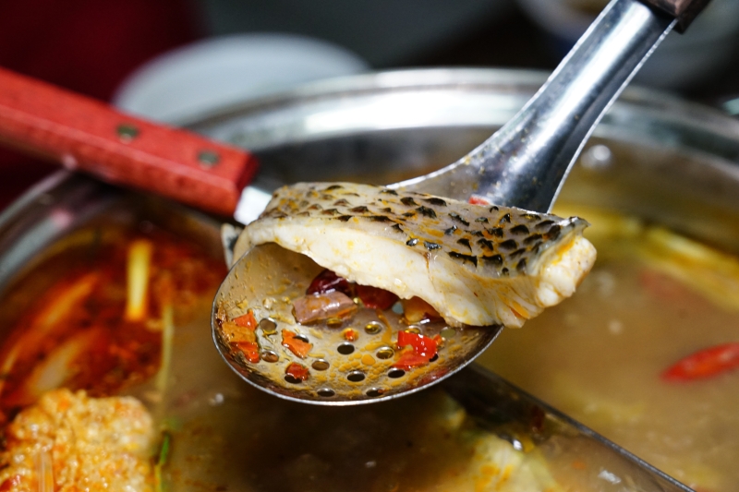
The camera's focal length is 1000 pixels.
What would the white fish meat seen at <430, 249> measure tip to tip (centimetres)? roughly 8.2 centimetres
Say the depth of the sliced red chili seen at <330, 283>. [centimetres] roughly 26.2 centimetres
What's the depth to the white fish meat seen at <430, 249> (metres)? roughly 0.243 metres
